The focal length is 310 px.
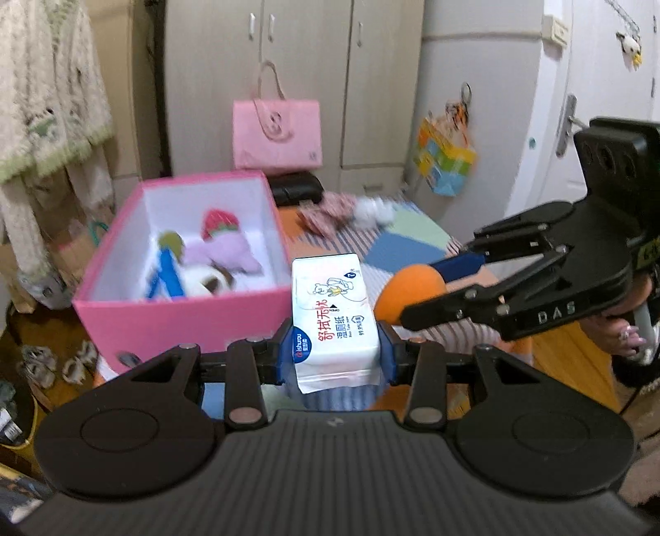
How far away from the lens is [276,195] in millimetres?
1024

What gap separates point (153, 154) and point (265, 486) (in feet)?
4.794

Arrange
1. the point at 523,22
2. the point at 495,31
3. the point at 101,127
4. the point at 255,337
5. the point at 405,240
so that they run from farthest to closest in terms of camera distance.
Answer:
the point at 101,127 → the point at 495,31 → the point at 523,22 → the point at 405,240 → the point at 255,337

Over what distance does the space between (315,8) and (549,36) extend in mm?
818

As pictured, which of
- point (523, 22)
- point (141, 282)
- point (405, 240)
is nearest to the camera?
point (141, 282)

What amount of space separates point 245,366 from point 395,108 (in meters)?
1.375

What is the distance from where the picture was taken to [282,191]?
3.385 feet

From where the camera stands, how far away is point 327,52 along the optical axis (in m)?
0.998

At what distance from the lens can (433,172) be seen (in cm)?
105.9

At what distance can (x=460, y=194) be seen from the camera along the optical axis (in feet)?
3.576

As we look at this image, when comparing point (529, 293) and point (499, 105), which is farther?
point (499, 105)

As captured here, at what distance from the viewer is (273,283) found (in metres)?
0.404

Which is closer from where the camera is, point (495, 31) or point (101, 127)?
point (495, 31)

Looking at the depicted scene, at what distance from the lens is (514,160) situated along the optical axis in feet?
2.654

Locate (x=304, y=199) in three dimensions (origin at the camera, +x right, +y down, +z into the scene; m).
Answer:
(-0.103, -0.195, 1.069)

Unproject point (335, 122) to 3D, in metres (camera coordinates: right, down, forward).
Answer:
(0.009, -0.542, 1.180)

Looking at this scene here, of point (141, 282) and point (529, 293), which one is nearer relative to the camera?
point (529, 293)

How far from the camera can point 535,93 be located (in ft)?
2.179

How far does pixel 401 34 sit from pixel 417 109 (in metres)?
0.371

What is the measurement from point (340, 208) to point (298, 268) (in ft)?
1.116

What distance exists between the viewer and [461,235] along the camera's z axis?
112.3 cm

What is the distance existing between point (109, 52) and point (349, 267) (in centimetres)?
129.0

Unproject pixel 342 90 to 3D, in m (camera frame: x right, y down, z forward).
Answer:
(0.035, -0.659, 1.112)
